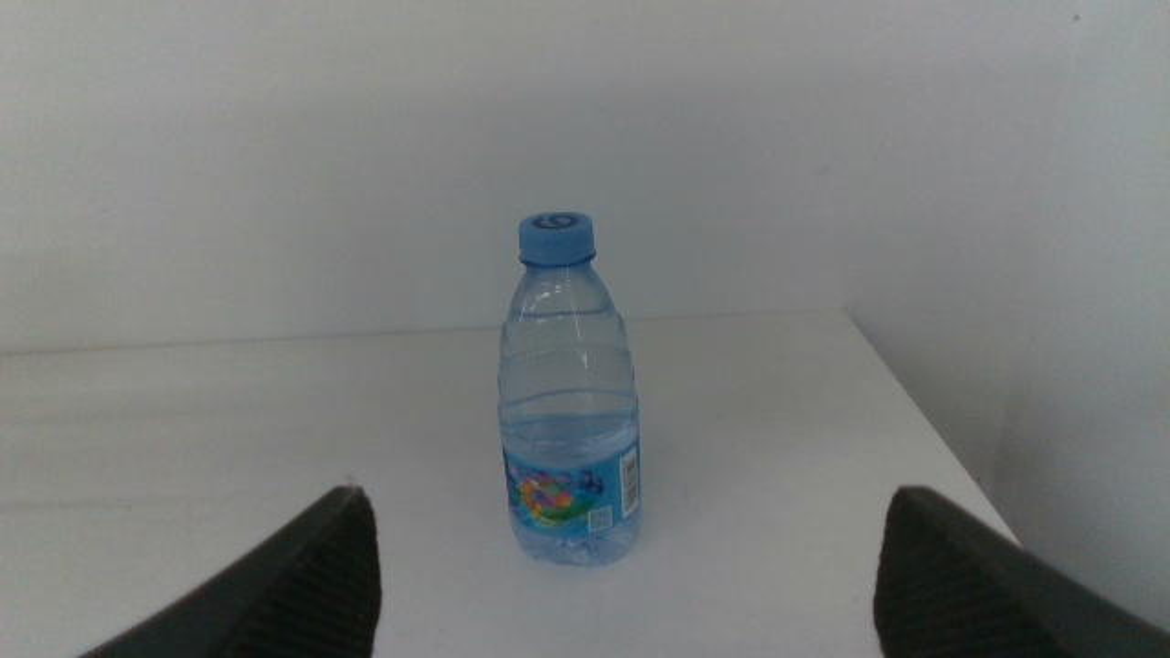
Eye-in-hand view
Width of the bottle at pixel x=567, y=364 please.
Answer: Approx. 6.1 centimetres.
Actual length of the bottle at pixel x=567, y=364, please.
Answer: Approx. 16.6 centimetres.
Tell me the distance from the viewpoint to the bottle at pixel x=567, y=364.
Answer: Approx. 35.8 centimetres.
